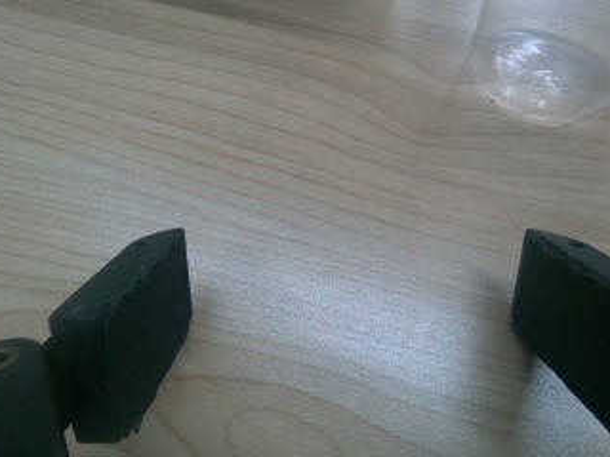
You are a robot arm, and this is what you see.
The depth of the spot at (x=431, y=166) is 12.3 cm.
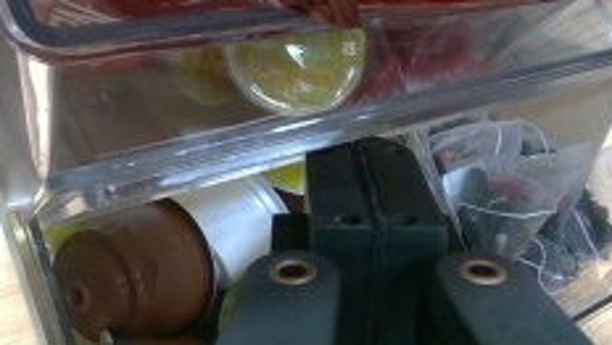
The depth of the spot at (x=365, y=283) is 9.0 cm.
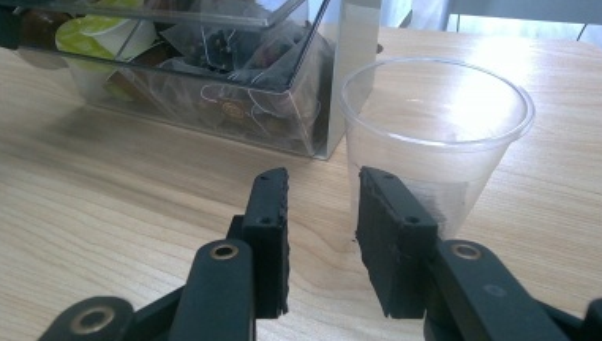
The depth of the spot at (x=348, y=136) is 13.2 cm.
